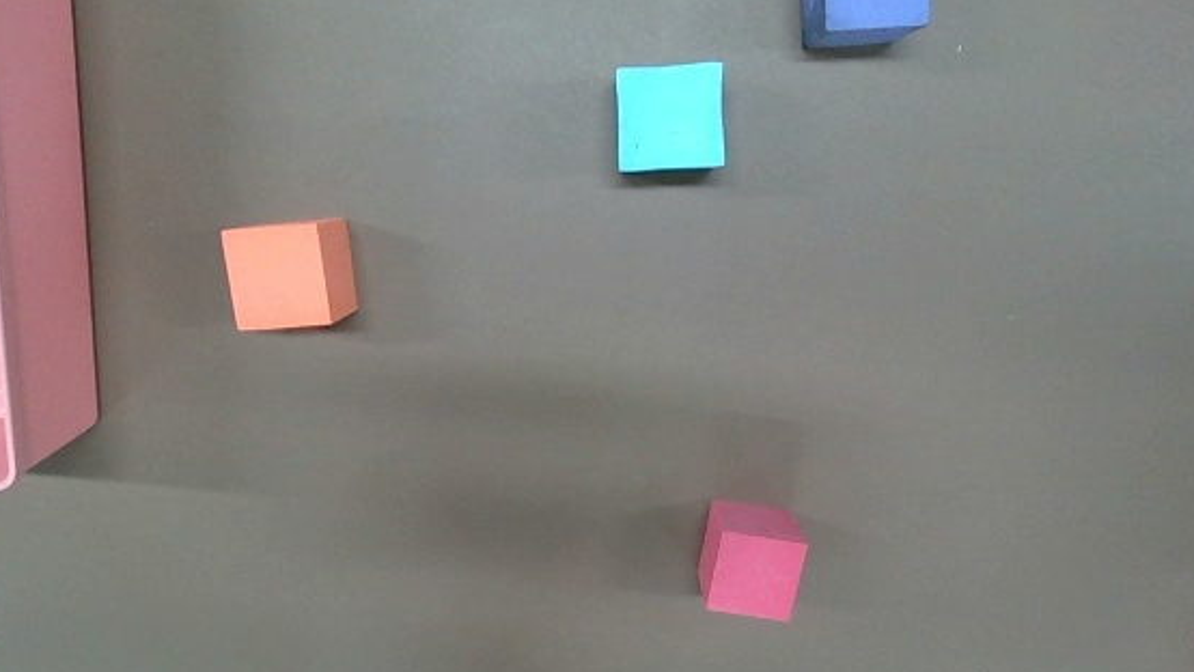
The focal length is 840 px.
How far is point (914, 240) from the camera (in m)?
0.56
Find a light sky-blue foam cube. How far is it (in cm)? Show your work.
Location: (667, 104)
Endpoints: (669, 66), (673, 169)
Apparent span = sqrt((673 - 669)**2 + (169 - 66)**2) = 103 px
Actual span ~ 5.7 cm
Distance from the camera = focal length * actual span / apparent span = 840 * 5.7 / 103 = 46.5 cm
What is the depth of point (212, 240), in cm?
56.1
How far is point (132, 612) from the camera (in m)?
0.64
